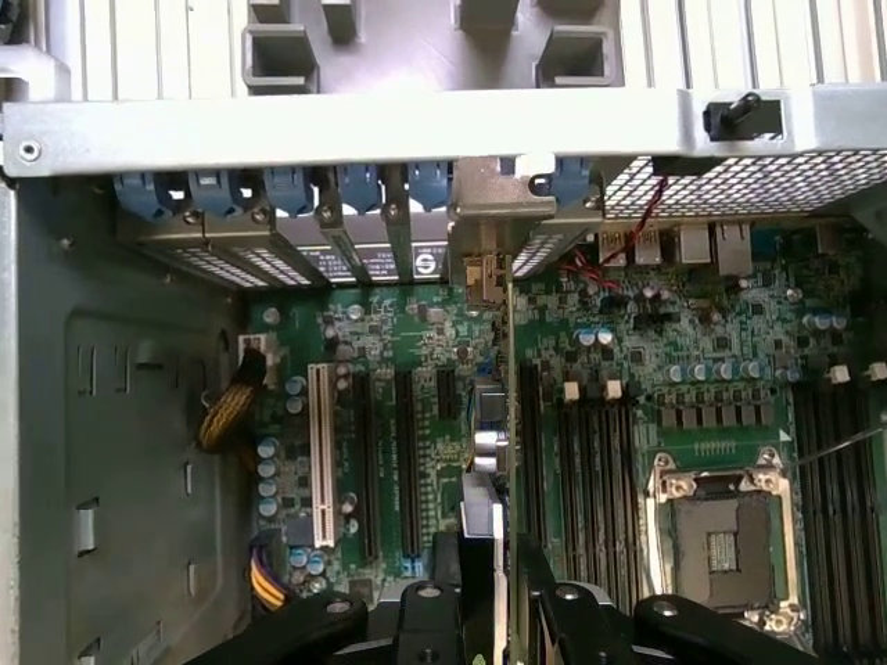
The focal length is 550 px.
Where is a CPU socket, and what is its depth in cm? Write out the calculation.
Pixel: (719, 534)
Opposite edges: (648, 549), (796, 540)
Apparent size = √((796 - 648)² + (549 - 540)²) = 148 px
Physical size ≈ 7.8 cm
Depth = focal length × physical size / apparent size = 550 × 7.8 / 148 = 29.0 cm
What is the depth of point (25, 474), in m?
0.125
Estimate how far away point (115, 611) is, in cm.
15.7
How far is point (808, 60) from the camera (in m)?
0.320
